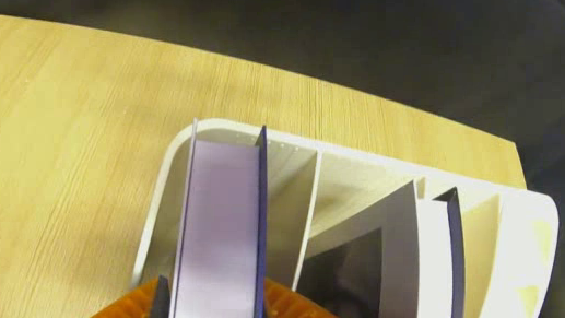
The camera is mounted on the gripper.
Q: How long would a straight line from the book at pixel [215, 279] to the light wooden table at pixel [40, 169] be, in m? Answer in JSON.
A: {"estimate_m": 0.335}
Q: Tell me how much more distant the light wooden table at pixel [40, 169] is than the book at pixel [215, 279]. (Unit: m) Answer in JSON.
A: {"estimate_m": 0.215}
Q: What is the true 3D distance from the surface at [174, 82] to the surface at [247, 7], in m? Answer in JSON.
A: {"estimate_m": 0.153}
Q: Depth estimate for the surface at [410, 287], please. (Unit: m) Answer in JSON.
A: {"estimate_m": 0.134}
